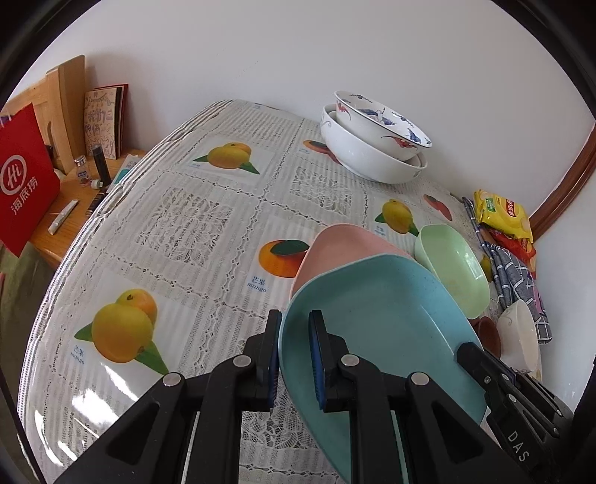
(1) Given the point at (272, 281) and the point at (435, 301), return the one closer to the camera.
Solution: point at (435, 301)
(2) Report the depth value at the point at (380, 333). (Unit: inches) Digits only.
Solution: 5.5
(3) whats closer to the camera the point at (462, 216) or the point at (311, 150)
Solution: point at (311, 150)
(4) How far is the point at (462, 216) away from the point at (390, 140), in inches? Digits only.
Solution: 11.9
(5) Is the point at (390, 140) more distant from the camera than 5 inches?
Solution: Yes.
(6) quick q: the point at (185, 204) under 4.7 inches from the cam?
Solution: No.
